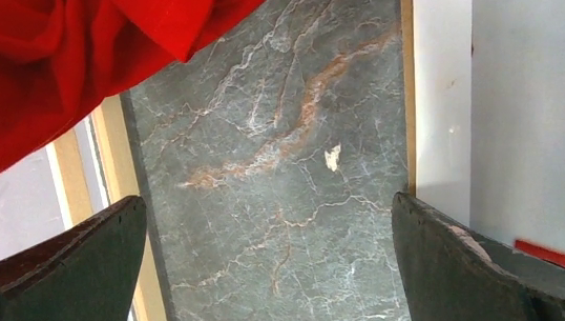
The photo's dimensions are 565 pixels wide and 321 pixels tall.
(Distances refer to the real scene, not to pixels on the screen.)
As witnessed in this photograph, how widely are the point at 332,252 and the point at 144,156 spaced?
0.414ft

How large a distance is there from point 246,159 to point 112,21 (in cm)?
7.8

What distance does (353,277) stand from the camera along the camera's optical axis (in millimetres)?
174

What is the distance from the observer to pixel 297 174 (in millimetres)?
180

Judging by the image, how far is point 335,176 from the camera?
16.8cm

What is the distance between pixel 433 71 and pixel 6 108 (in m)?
0.144

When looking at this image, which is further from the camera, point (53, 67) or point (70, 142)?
point (70, 142)

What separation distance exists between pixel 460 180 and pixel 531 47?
41mm

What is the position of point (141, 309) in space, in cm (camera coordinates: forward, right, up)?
(25.7, -8.0, -8.4)

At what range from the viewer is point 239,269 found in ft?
0.718

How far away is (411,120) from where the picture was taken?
0.459 ft

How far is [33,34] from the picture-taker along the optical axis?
0.194 m

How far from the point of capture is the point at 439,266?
0.109 meters

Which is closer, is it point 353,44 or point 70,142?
point 353,44

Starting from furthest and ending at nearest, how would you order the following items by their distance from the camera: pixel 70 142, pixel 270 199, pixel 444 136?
pixel 70 142 → pixel 270 199 → pixel 444 136

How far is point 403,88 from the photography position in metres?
0.142

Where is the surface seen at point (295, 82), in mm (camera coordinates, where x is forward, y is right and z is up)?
(169, 5, 29)

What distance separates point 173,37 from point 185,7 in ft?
0.040

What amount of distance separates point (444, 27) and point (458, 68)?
1.2cm

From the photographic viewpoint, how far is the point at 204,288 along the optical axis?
0.796ft

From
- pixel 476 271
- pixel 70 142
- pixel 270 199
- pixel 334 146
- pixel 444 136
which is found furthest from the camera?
pixel 70 142

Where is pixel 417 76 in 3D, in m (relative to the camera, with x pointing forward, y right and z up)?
(0.133, 0.039, 0.025)

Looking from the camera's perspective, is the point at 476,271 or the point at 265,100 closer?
the point at 476,271
